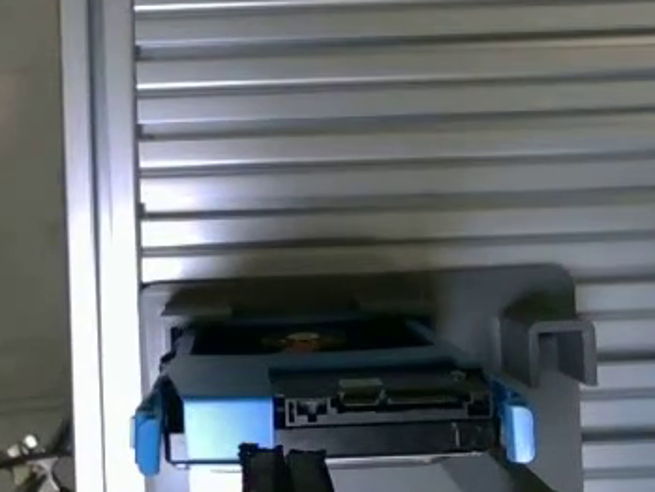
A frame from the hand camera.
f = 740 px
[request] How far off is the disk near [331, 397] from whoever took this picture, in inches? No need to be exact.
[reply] 9
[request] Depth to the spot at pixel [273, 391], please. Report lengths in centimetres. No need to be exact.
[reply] 23
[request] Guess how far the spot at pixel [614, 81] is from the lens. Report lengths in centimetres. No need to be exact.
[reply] 39
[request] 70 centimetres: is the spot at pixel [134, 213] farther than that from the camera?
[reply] no
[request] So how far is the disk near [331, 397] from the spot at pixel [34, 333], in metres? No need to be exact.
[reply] 1.08
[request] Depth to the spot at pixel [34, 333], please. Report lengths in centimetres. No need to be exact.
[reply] 118
